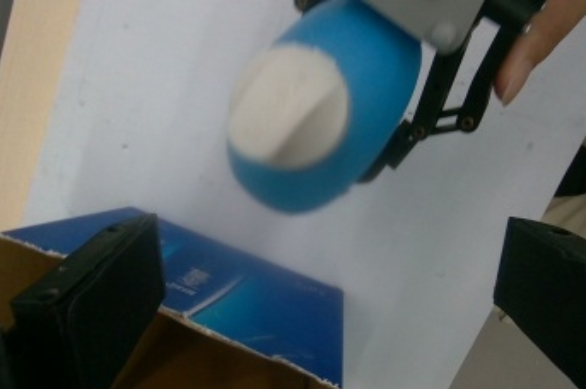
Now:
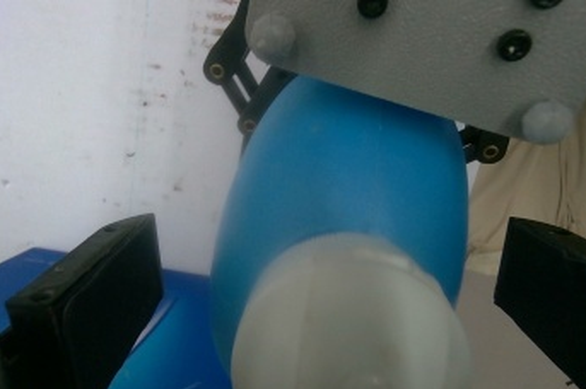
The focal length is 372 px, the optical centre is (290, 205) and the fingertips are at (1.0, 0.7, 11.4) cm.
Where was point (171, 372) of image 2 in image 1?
[252, 322]
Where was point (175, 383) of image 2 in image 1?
[256, 329]
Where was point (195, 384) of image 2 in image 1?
[271, 336]
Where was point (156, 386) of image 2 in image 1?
[243, 326]
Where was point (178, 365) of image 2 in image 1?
[257, 319]
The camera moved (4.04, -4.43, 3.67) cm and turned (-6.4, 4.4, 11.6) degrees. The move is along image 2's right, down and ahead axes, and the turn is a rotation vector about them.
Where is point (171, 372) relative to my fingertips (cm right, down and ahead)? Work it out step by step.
Match in image 1: (252, 322)
Lens distortion: small
With the camera's turn undone = (252, 322) rotated by (6.4, -4.4, -11.6) degrees = (244, 287)
Disparity in y = 287 - 372 = -85 px
Pixels from centre = 287 - 205 = 82 px
Depth = (focal length × move down - pixels from centre × move ahead) / disparity = (372 × (-4.43) - 82 × 3.67) / (-85) = (-1647.96 - 300.94) / (-85) = -1948.9 / (-85) = 22.9 cm
Right of the camera = (x - centre x) × depth / focal length = (171 - 290) × 22.9 / 372 = -7.3 cm
Down from the camera = (y - centre y) × depth / focal length = (372 - 205) × 22.9 / 372 = 10.3 cm
From the fingertips = (right, down, depth) - fingertips = (-7.3, 10.3, 22.9) - (1.0, 0.7, 11.4) = (-8.3, 9.6, 11.5) cm
Between the fingers? no
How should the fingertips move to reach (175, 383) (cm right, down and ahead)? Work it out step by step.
Match in image 1: (256, 329)
Lens distortion: small
With the camera's turn undone = (256, 329) rotated by (6.4, -4.4, -11.6) degrees = (250, 292)
Disparity in y = 292 - 383 = -91 px
Pixels from centre = 292 - 205 = 87 px
Depth = (focal length × move down - pixels from centre × move ahead) / disparity = (372 × (-4.43) - 87 × 3.67) / (-91) = (-1647.96 - 319.29) / (-91) = -1967.25 / (-91) = 21.6 cm
Right of the camera = (x - centre x) × depth / focal length = (175 - 290) × 21.6 / 372 = -6.7 cm
Down from the camera = (y - centre y) × depth / focal length = (383 - 205) × 21.6 / 372 = 10.3 cm
From the fingertips = (right, down, depth) - fingertips = (-6.7, 10.3, 21.6) - (1.0, 0.7, 11.4) = (-7.7, 9.6, 10.2) cm
Between the fingers? no
